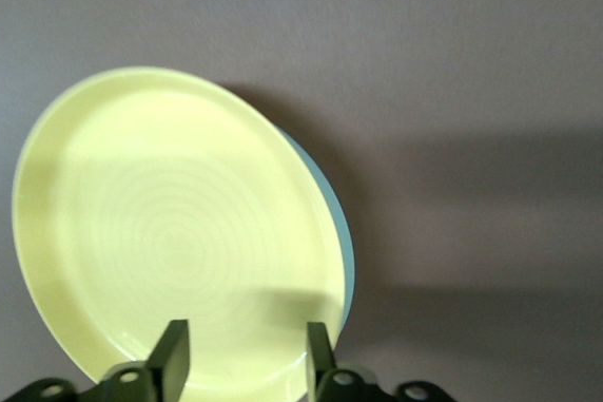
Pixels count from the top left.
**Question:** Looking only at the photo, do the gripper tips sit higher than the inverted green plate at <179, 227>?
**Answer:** No.

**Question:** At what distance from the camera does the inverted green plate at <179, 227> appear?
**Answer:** Approximately 8.4 inches.

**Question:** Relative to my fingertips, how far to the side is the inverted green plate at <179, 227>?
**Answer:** Approximately 1.5 inches to the left.

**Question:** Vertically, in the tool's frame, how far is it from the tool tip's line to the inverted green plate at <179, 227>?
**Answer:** 1.5 inches up.

